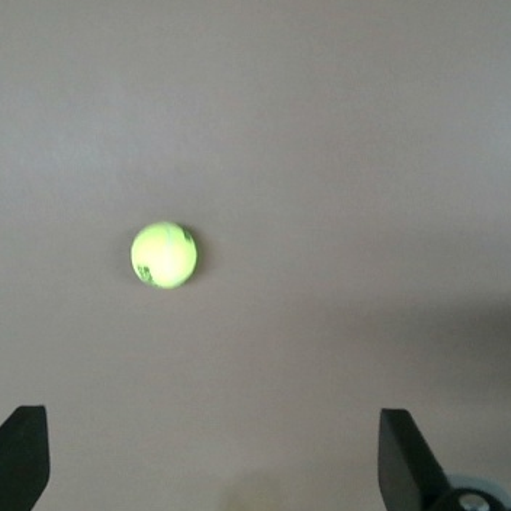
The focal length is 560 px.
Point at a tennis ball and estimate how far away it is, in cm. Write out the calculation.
Pixel: (164, 254)
Endpoints: (164, 222), (164, 288)
Apparent span = 288 - 222 = 66 px
Physical span ~ 6.8 cm
Distance = focal length * physical span / apparent span = 560 * 6.8 / 66 = 57.7 cm
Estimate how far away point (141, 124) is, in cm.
62.6
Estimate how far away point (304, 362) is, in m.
0.641
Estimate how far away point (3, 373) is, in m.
0.661
